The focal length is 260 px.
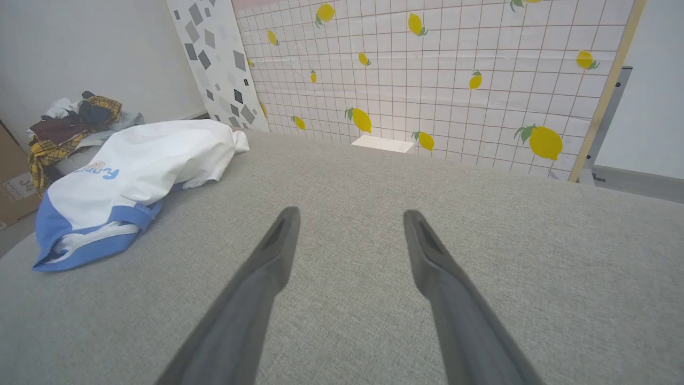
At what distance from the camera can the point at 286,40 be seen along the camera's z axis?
1.02 meters

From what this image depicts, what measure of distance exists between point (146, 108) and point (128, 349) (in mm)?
1989

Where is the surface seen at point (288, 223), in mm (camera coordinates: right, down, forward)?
(-20, 12, 99)

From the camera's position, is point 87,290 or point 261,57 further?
point 261,57

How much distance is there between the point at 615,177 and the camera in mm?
813

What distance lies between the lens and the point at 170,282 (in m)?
0.25

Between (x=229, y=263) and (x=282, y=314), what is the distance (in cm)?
8.6

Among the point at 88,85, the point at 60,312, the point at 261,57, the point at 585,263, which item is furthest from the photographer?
the point at 88,85

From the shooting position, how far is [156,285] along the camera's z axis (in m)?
0.25

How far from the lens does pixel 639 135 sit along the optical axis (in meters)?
0.72

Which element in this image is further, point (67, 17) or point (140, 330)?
point (67, 17)

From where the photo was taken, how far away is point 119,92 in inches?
61.00

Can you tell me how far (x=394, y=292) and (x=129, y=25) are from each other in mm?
2083

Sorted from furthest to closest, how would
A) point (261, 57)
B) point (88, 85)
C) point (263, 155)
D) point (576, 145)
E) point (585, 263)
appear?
point (88, 85), point (261, 57), point (576, 145), point (263, 155), point (585, 263)

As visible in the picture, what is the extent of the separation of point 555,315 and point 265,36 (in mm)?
1228

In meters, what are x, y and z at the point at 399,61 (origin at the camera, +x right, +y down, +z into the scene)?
(0.178, -0.405, 0.818)

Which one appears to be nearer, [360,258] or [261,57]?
[360,258]

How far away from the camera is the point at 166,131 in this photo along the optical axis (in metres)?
0.46

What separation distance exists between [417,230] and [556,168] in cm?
85.5

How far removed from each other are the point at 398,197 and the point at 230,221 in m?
0.20

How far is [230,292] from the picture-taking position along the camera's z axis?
7.0 centimetres

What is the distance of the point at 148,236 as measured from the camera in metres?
0.31

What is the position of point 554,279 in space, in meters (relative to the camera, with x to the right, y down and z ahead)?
(0.162, 0.067, 0.197)
